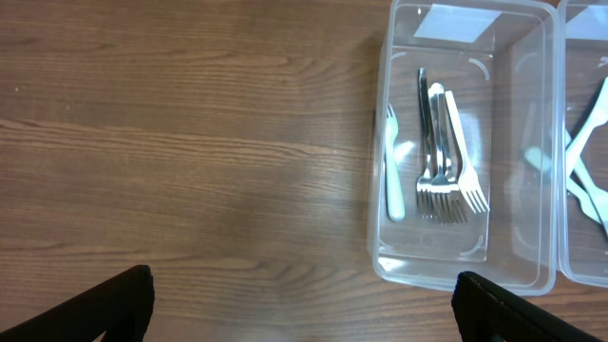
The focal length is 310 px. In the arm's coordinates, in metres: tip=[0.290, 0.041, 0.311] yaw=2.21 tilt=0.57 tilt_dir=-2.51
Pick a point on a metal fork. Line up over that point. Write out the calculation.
Metal fork: at (444, 184)
Where the gripper would land: (303, 224)
Gap right in the picture ≈ 0.184 m
Gap up in the picture ≈ 0.054 m
Picture right, in the arm's axes = (cos(yaw), sin(yaw)) = (cos(2.21), sin(2.21)) = (-0.597, 0.803)
Picture up, in the arm's axes = (-sin(yaw), cos(yaw)) = (-0.803, -0.597)
Move = gap right × picture right + gap up × picture up = 0.184 × (-0.597, 0.803) + 0.054 × (-0.803, -0.597) = (-0.153, 0.116) m
New position = tip + move = (0.290, 0.041) + (-0.153, 0.116) = (0.137, 0.157) m
Length of the move = √((-0.153)² + 0.116²) = 0.192 m
Lined up before moving (within 0.02 m)? 0.192 ≥ 0.02, so no
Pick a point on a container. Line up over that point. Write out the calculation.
Container: at (484, 44)
Where the gripper would land: (303, 224)
Gap right in the picture ≈ 0.242 m
Gap up in the picture ≈ 0.243 m
Picture right, in the arm's axes = (cos(yaw), sin(yaw)) = (cos(2.21), sin(2.21)) = (-0.597, 0.803)
Picture up, in the arm's axes = (-sin(yaw), cos(yaw)) = (-0.803, -0.597)
Move = gap right × picture right + gap up × picture up = 0.242 × (-0.597, 0.803) + 0.243 × (-0.803, -0.597) = (-0.340, 0.049) m
New position = tip + move = (0.290, 0.041) + (-0.340, 0.049) = (-0.050, 0.090) m
Length of the move = √((-0.340)² + 0.049²) = 0.344 m
Lined up before moving (within 0.02 m)? 0.344 ≥ 0.02, so no
